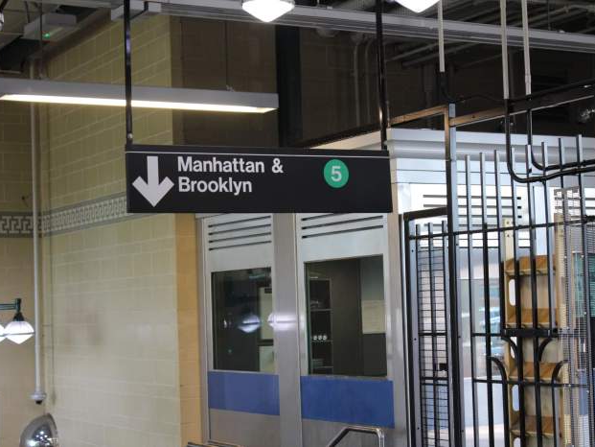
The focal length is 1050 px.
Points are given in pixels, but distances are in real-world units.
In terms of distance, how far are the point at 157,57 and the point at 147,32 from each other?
0.33 metres

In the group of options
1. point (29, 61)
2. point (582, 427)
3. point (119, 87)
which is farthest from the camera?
point (29, 61)

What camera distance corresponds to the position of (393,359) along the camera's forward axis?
265 inches

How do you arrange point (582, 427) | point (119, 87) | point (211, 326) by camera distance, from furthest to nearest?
1. point (211, 326)
2. point (119, 87)
3. point (582, 427)

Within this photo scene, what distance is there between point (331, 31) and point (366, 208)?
3.86m

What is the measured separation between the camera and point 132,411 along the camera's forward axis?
9.40 m

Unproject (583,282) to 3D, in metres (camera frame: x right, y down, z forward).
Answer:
(1.20, 0.25, 4.41)

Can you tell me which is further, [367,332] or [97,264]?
[97,264]

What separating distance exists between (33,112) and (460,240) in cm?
590

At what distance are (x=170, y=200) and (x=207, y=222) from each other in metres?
3.75

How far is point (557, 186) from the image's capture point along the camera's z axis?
23.6 ft

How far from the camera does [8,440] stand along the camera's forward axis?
1100 cm

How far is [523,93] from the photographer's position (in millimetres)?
9868

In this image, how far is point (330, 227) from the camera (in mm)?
7310

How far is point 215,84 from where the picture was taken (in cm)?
890

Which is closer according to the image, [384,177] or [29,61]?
[384,177]

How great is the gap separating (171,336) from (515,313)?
415 centimetres

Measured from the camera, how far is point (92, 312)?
33.3 ft

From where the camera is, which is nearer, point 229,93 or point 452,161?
point 452,161

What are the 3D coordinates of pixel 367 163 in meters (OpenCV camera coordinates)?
(0.36, -0.31, 5.46)

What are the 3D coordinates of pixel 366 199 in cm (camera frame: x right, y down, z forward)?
(36, -13, 542)

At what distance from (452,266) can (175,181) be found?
1.51 m

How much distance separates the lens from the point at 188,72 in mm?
8809
